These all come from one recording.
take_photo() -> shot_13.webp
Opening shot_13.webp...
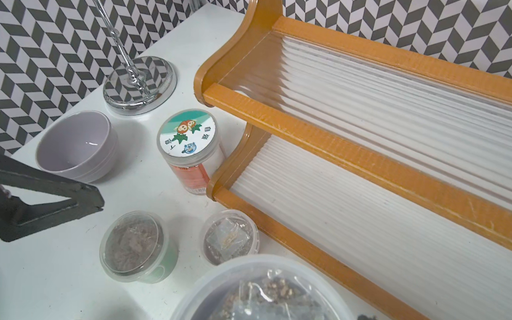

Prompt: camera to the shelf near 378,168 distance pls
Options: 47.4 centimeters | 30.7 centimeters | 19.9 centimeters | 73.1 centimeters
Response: 19.9 centimeters

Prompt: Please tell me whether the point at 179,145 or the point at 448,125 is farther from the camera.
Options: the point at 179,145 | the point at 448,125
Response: the point at 179,145

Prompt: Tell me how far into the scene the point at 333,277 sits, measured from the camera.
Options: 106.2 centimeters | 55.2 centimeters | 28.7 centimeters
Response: 28.7 centimeters

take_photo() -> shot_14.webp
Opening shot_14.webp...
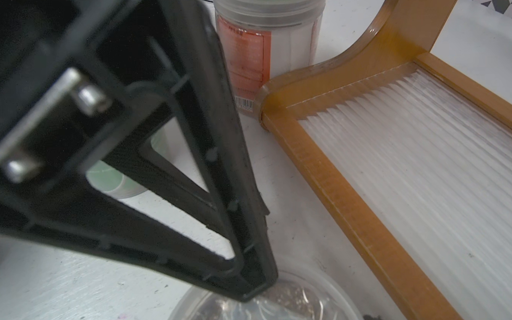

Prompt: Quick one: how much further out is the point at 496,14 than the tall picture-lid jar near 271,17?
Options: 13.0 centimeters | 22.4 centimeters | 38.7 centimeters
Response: 22.4 centimeters

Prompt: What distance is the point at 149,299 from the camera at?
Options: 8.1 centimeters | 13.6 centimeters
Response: 13.6 centimeters

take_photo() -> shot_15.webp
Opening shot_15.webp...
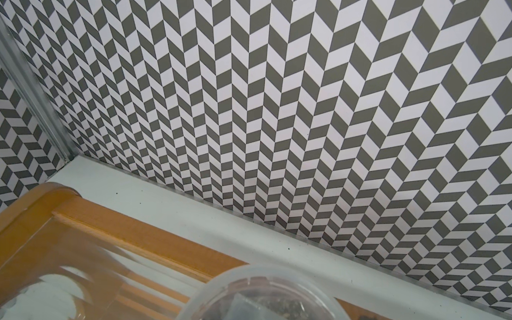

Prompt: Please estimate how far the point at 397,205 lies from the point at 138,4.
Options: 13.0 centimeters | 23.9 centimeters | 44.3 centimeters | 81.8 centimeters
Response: 44.3 centimeters

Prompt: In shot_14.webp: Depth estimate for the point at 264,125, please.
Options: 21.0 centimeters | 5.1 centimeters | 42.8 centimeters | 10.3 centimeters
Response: 21.0 centimeters

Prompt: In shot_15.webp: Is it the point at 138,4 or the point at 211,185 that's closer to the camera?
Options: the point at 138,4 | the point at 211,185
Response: the point at 138,4

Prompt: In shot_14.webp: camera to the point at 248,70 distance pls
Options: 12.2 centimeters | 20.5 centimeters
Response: 20.5 centimeters

